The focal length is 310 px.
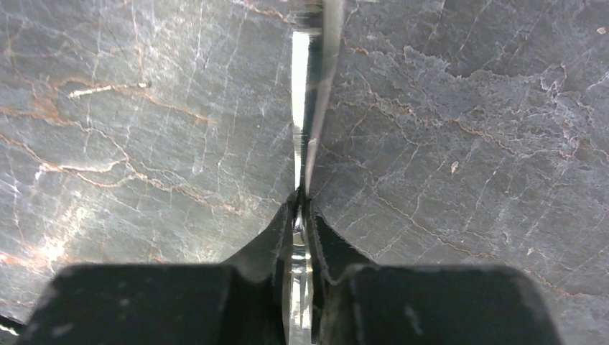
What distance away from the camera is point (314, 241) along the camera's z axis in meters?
0.097

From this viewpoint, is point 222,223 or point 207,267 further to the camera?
point 222,223

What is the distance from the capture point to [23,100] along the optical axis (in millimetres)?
128

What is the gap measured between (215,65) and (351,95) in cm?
5.7

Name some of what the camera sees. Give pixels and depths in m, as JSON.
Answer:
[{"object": "slim silvery fork", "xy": [317, 108], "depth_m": 0.132}]

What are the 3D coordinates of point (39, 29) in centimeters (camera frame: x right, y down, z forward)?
(-10.0, -5.5, 11.7)

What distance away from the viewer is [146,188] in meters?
0.146

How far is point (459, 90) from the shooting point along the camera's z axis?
13.0 centimetres

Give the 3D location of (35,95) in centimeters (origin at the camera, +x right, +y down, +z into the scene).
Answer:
(-11.0, -3.2, 12.7)

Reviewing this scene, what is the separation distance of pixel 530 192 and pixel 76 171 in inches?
8.55

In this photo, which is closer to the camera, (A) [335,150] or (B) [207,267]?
(B) [207,267]

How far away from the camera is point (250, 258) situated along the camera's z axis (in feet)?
0.267

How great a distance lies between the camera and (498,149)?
14.2 cm

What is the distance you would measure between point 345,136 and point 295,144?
22 millimetres

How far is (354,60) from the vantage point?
12.4cm

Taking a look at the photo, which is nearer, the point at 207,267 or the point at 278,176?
the point at 207,267

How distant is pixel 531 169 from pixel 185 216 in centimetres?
16.9

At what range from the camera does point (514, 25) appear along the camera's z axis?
12.0 centimetres
